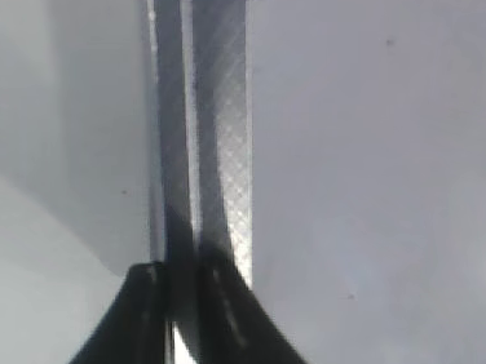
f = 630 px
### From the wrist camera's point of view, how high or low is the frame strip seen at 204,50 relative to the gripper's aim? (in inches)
Moving 1.8 inches up aligns it.

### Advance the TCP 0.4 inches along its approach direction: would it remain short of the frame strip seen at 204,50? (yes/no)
Yes

